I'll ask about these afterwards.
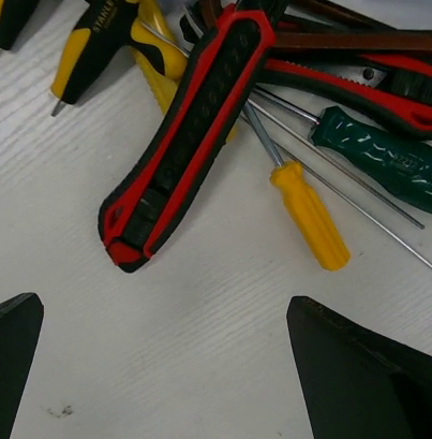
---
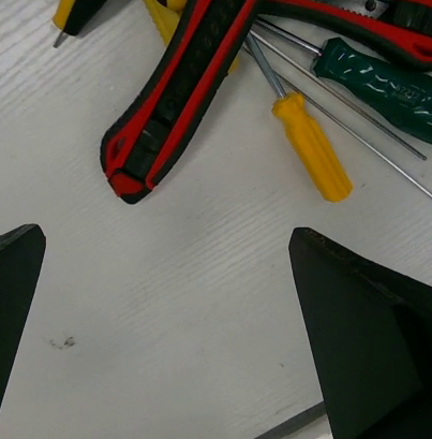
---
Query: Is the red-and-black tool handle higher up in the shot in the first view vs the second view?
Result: no
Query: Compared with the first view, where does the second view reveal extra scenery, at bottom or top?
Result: bottom
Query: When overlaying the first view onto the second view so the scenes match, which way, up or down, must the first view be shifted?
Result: up
